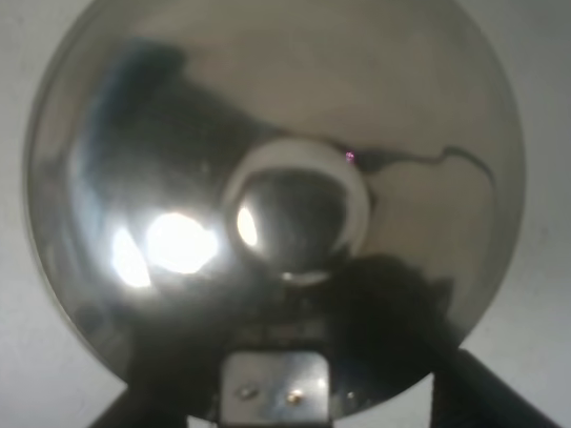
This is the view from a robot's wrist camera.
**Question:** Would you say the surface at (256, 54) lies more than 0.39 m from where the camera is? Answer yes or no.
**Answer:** no

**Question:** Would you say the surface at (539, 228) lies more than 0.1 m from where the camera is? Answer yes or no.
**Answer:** yes

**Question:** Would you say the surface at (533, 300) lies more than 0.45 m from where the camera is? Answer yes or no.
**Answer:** no

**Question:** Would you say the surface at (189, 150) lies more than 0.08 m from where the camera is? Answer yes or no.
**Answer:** yes

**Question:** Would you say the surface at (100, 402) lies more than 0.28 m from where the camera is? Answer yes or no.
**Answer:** no

